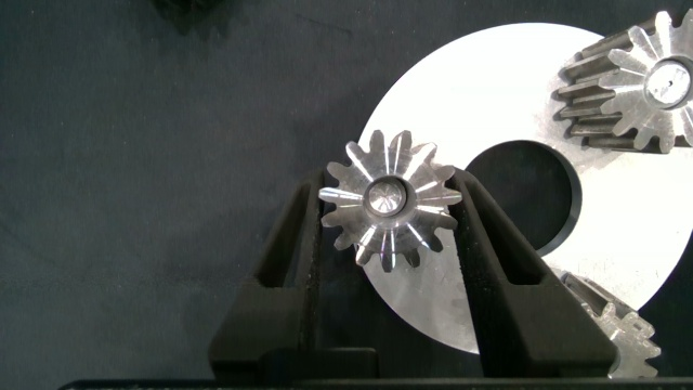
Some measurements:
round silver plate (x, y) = <475, 98>
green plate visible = nope
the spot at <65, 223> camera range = 6.7 in
